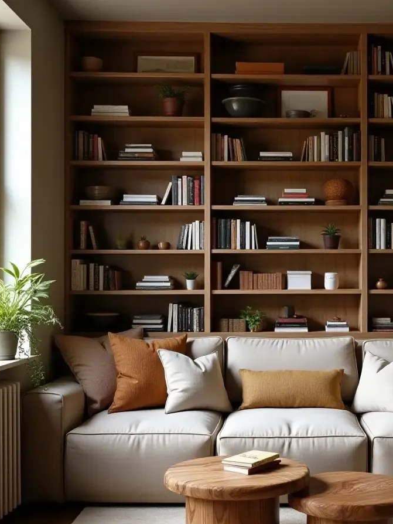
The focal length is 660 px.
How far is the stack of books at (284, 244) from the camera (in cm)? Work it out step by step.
Endpoints: (266, 243), (300, 243)
True span ≈ 24.0 cm
Span in pixels = 300 − 266 = 34 px
Distance = focal length × true span ÷ span in pixels = 660 × 24.0 ÷ 34 = 465.9 cm
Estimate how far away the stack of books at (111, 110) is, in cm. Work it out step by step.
Endpoints: (91, 110), (131, 111)
True span ≈ 28.0 cm
Span in pixels = √((131 − 91)² + (111 − 110)²) = 40 px
Distance = focal length × true span ÷ span in pixels = 660 × 28.0 ÷ 40 = 462.0 cm
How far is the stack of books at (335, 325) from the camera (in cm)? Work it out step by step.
Endpoints: (324, 326), (349, 326)
True span ≈ 17.4 cm
Span in pixels = 349 − 324 = 25 px
Distance = focal length × true span ÷ span in pixels = 660 × 17.4 ÷ 25 = 459.4 cm
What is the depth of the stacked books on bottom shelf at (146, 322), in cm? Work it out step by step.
Endpoints: (131, 322), (165, 322)
True span ≈ 23.7 cm
Span in pixels = 165 − 131 = 34 px
Distance = focal length × true span ÷ span in pixels = 660 × 23.7 ÷ 34 = 460.1 cm
